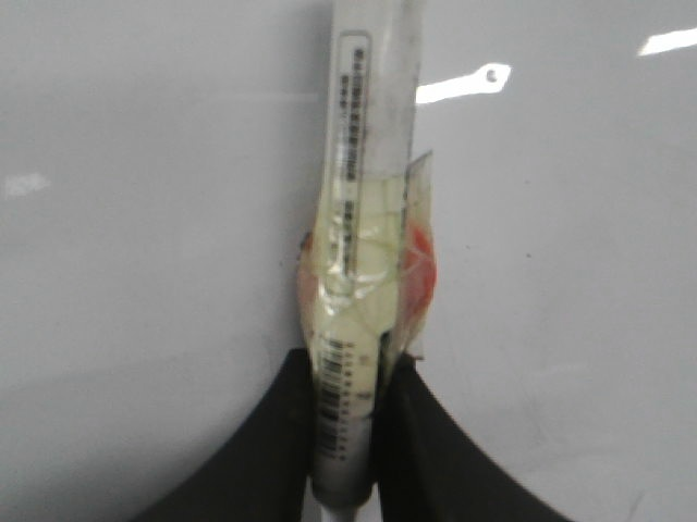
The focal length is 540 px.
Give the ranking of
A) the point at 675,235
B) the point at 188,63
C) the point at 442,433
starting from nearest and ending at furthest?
the point at 442,433, the point at 188,63, the point at 675,235

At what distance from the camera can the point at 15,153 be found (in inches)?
4.49

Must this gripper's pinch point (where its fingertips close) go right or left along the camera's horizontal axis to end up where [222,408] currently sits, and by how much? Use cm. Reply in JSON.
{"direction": "left", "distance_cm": 3.0}

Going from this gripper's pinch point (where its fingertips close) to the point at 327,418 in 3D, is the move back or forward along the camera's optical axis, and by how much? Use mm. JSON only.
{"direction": "back", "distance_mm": 18}

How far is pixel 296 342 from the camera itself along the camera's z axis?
0.130 metres

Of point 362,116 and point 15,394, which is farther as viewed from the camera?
point 15,394

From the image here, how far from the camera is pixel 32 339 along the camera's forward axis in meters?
0.123

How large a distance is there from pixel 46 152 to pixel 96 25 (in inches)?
1.12

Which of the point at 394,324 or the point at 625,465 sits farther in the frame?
the point at 625,465

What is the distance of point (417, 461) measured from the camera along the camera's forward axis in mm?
75

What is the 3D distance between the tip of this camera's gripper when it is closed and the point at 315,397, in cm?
2.0

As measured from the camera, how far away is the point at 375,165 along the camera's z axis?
0.287 feet

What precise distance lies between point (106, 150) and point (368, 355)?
0.233 ft

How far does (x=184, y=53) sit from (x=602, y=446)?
0.472ft

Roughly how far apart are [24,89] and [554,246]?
0.123 metres

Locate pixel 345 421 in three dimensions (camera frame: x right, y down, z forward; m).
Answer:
(-0.001, 0.033, 0.098)

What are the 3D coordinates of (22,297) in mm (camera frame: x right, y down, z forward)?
(-73, 13, 121)

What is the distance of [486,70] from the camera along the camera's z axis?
0.120 meters

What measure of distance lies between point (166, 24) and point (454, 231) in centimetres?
7.7

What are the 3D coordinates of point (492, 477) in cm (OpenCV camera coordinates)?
(1.9, 3.2, 7.2)

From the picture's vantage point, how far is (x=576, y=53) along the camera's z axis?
0.121 metres

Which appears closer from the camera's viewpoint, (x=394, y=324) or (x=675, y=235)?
(x=394, y=324)

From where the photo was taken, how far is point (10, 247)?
118 mm

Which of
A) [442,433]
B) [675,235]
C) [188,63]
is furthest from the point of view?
[675,235]

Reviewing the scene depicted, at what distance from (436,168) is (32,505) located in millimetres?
128

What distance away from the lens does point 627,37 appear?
0.399ft

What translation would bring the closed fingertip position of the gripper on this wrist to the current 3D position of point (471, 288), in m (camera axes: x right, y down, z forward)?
(0.030, -0.021, 0.015)
